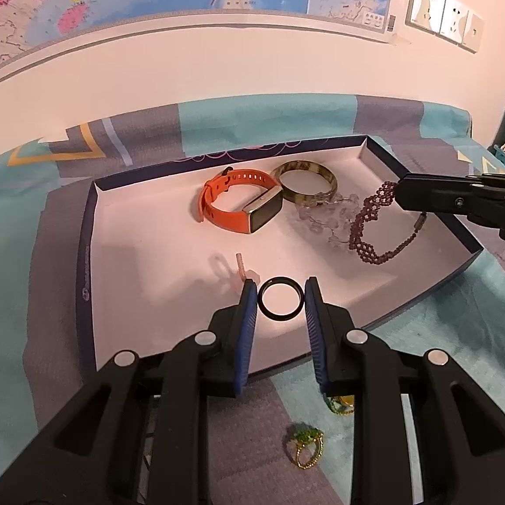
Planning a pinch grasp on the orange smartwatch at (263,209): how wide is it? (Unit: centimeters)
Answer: 6.8 centimeters
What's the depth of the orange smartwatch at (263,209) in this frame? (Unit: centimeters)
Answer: 20.7 centimeters
